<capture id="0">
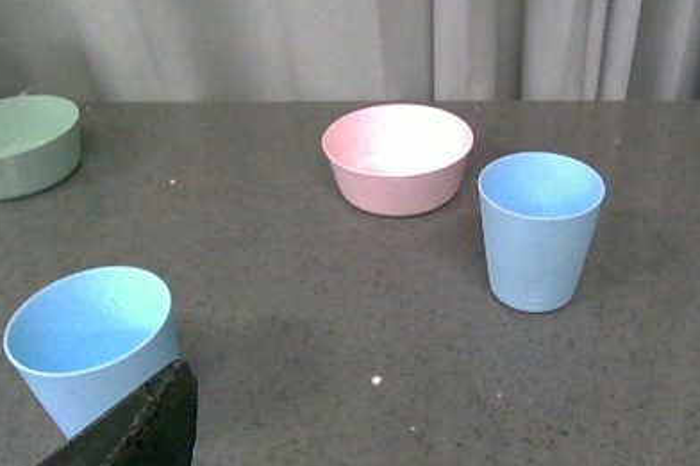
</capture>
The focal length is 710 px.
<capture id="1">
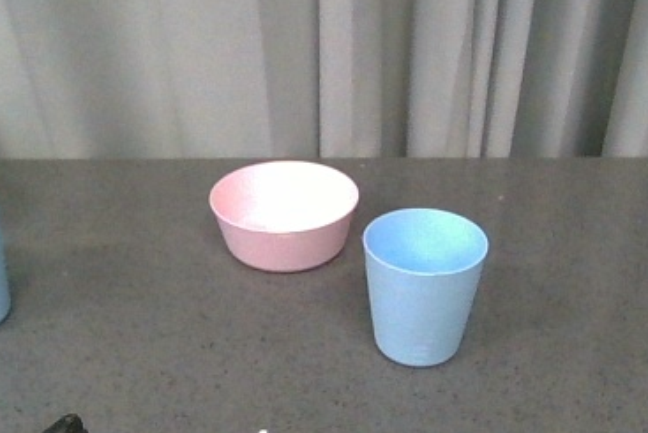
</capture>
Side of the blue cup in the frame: right.
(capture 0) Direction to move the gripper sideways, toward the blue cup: right.
